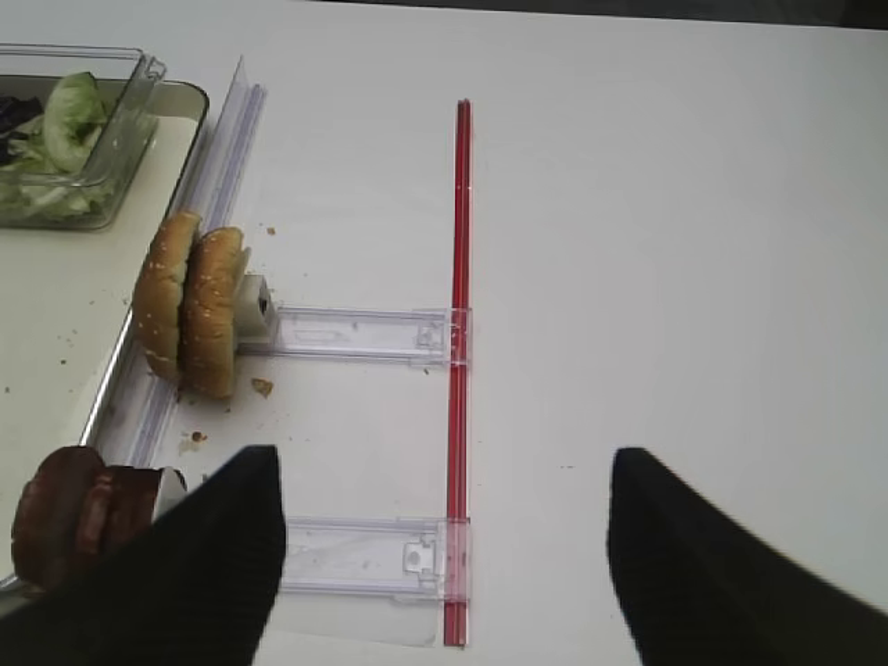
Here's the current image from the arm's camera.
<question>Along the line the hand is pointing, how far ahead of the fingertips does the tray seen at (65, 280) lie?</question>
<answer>Roughly 30.0 cm ahead of the tips.</answer>
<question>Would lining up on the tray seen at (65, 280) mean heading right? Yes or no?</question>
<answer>no</answer>
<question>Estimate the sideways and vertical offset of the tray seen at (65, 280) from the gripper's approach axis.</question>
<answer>The gripper should go 23.3 cm left and 6.3 cm down.</answer>
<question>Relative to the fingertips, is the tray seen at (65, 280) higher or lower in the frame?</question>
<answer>In the frame, the tray seen at (65, 280) appears higher than the fingertips.</answer>
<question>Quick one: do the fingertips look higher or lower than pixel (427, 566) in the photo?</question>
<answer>In the photo, the fingertips appear higher than pixel (427, 566).</answer>
